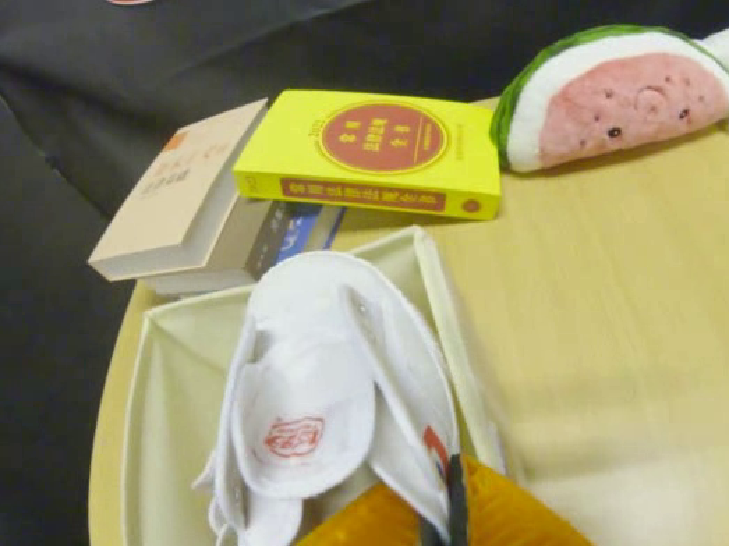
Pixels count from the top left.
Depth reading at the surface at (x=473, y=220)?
43.7 cm
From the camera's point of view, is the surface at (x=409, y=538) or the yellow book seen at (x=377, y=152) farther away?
the yellow book seen at (x=377, y=152)
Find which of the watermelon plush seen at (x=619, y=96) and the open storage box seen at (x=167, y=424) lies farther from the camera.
the watermelon plush
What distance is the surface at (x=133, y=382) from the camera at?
23.7 cm
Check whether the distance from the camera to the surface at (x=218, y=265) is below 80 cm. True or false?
true
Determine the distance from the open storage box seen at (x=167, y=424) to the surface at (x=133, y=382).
3.6 cm
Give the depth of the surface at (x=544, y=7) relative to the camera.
52.7 cm
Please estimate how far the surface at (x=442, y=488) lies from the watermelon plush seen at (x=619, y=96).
42.3 cm
